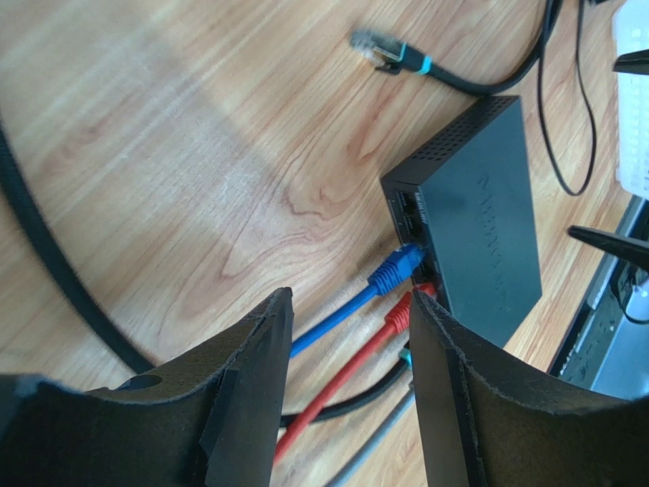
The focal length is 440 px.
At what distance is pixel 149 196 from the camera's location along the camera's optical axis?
0.499ft

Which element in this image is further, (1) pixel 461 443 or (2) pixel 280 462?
(2) pixel 280 462

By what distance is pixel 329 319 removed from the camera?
0.206m

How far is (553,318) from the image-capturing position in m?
0.420

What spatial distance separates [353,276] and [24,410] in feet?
0.638

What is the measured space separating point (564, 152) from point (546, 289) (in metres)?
0.125

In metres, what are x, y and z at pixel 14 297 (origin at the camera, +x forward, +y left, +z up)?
(0.134, 0.091, -0.016)

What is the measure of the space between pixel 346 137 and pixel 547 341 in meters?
0.340

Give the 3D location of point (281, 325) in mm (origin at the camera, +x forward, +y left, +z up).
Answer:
(121, 12, -23)

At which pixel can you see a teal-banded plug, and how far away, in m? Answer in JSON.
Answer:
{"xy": [391, 51], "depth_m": 0.199}

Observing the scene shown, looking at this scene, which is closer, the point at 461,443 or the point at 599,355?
the point at 461,443

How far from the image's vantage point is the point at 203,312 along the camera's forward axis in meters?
0.175

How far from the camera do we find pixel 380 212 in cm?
22.7

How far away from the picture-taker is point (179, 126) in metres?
0.153

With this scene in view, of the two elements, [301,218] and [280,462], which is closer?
[301,218]

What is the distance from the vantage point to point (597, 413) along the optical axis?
39 mm

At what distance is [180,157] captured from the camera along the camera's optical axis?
0.156 m

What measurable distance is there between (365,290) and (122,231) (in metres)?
0.114
